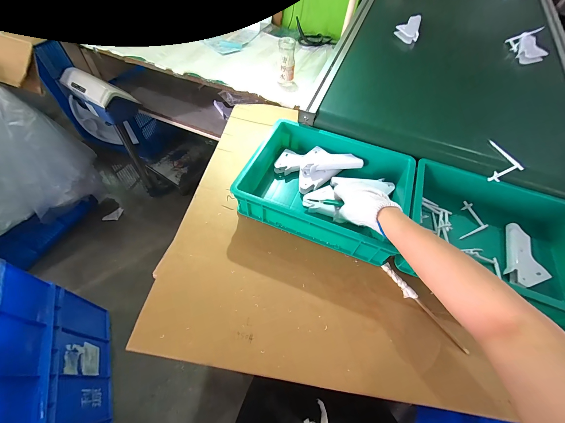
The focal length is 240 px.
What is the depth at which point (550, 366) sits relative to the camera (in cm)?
21.4

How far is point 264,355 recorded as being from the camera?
0.39 m

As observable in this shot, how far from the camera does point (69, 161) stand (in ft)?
3.40

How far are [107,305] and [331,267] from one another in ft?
3.90

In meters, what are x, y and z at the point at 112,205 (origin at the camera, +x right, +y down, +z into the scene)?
(-0.975, -0.037, 1.383)

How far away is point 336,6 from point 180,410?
180.4 centimetres

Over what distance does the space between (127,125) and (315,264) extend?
1393mm

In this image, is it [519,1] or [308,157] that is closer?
[308,157]

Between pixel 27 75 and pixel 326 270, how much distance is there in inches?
45.52

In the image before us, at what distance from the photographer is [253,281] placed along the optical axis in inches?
17.93

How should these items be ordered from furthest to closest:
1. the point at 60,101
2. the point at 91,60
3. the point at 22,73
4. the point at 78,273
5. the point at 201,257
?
1. the point at 60,101
2. the point at 78,273
3. the point at 91,60
4. the point at 22,73
5. the point at 201,257

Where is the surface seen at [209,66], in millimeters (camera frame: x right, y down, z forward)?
(-254, -506, 842)

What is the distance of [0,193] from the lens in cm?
87.8

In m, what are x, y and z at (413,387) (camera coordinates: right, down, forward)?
(0.201, 0.272, 0.371)

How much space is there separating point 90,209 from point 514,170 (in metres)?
1.71

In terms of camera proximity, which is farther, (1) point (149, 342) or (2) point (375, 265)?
(2) point (375, 265)

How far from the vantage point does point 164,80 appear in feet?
3.79

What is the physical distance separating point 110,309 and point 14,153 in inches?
29.28

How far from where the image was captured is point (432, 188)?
1.876 feet

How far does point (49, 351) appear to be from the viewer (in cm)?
69.5

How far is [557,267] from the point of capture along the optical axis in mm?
494

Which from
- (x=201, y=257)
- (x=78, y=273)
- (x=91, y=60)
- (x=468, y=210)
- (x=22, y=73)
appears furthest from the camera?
(x=78, y=273)

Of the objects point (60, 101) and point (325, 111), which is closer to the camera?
point (325, 111)
